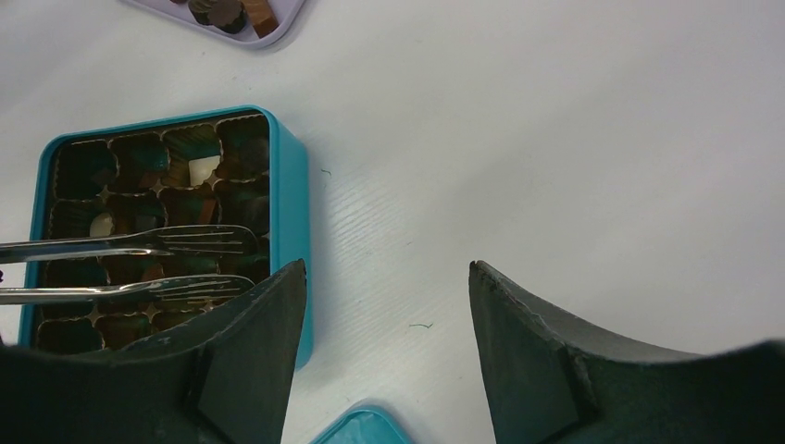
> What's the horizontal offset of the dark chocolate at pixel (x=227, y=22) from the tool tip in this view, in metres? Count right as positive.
-0.134
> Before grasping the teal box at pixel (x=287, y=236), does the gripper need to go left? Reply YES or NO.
YES
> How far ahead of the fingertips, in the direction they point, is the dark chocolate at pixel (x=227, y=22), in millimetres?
256
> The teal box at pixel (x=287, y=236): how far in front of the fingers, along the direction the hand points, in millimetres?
79
